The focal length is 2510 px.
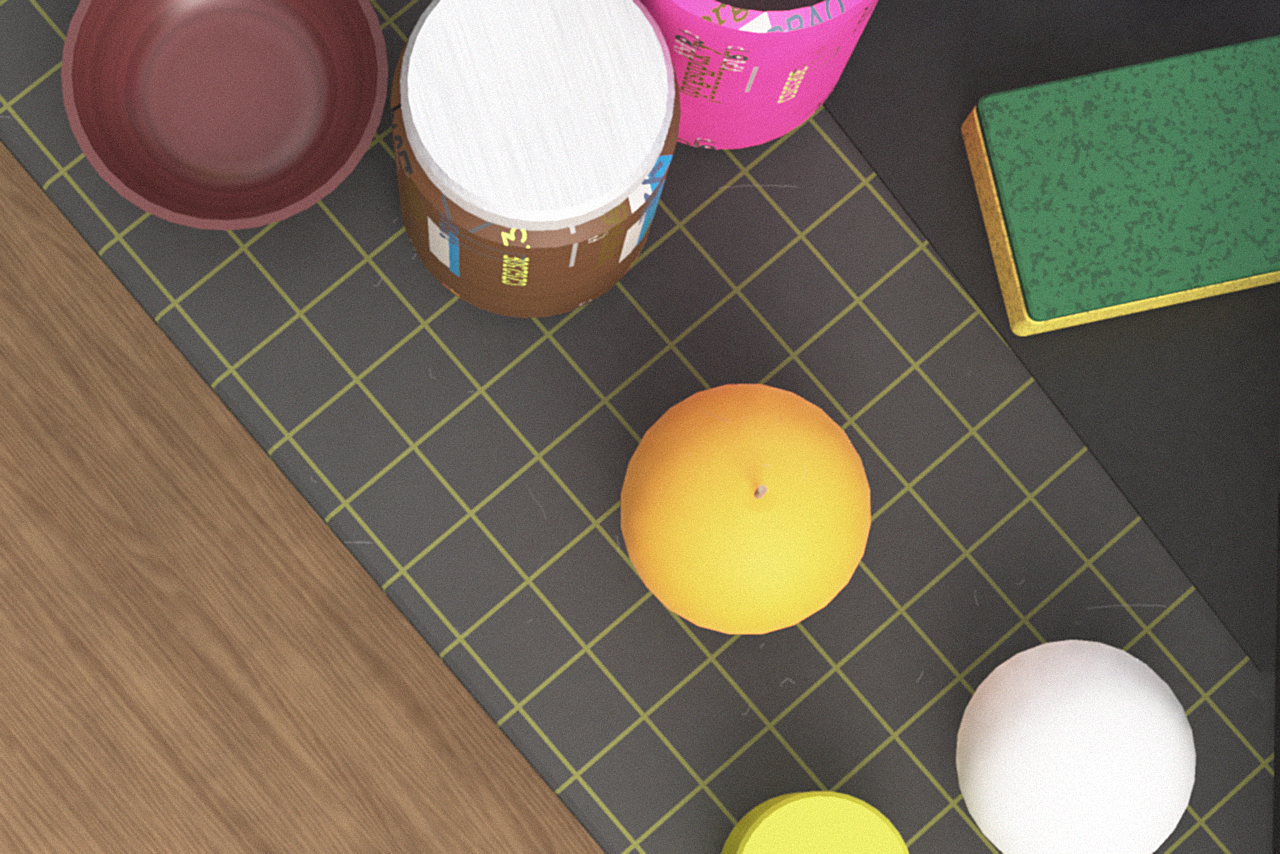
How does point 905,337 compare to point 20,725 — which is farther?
point 20,725

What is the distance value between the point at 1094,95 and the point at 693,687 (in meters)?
0.211

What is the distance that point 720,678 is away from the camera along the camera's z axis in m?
0.739

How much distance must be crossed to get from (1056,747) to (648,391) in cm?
16.4

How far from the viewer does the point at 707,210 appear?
29.96 inches

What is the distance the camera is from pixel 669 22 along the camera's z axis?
65.9 centimetres

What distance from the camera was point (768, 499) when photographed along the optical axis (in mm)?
682

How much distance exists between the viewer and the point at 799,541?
0.684m

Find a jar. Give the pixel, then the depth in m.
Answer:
[532, 146], 0.638 m

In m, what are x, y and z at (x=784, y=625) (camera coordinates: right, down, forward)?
(0.041, 0.056, 0.705)

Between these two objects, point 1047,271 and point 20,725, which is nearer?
point 1047,271

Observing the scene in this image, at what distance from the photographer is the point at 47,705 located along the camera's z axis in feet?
4.464

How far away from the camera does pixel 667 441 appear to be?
69.5 centimetres

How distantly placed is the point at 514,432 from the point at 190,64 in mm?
147

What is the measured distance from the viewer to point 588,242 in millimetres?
660

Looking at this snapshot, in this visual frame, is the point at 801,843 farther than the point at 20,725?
No

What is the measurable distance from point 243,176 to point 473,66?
133 mm

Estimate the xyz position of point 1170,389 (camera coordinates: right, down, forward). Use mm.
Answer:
(161, -11, 760)
